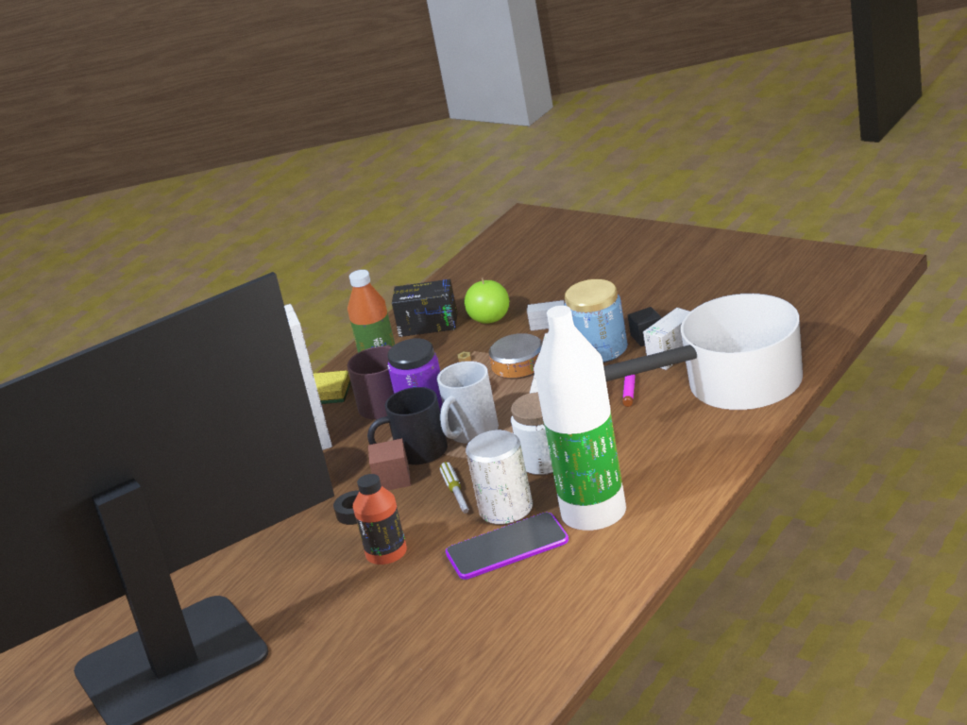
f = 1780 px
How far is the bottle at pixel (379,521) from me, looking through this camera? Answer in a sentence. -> Seen from the camera, the bottle at pixel (379,521) lies at a depth of 2.35m.
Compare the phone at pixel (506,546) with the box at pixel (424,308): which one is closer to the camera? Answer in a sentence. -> Comparing how far the phone at pixel (506,546) and the box at pixel (424,308) are from the camera, the nearer is the phone.
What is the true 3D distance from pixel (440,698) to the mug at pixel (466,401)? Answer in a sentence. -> The vector from pixel (440,698) to the mug at pixel (466,401) has a length of 0.55m.
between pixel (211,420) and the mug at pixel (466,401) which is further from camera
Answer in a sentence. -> Of pixel (211,420) and the mug at pixel (466,401), the one farther from the camera is the mug at pixel (466,401).
